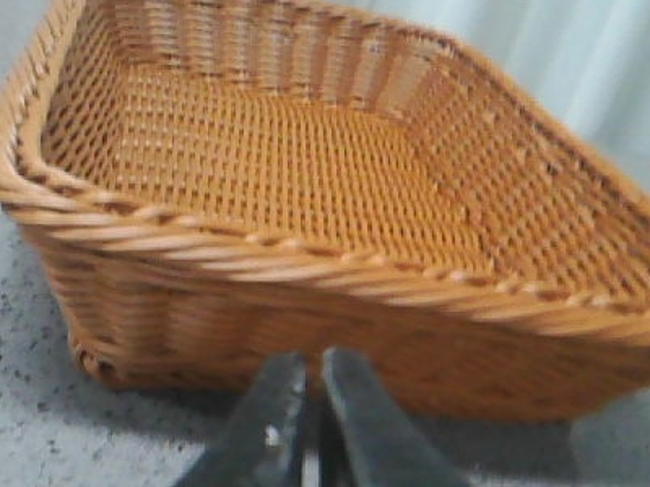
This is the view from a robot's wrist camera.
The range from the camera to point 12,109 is 8.4 inches.
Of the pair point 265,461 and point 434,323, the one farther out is point 434,323.
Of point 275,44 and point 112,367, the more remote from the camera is point 275,44.
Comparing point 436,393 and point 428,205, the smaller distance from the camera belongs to point 436,393.
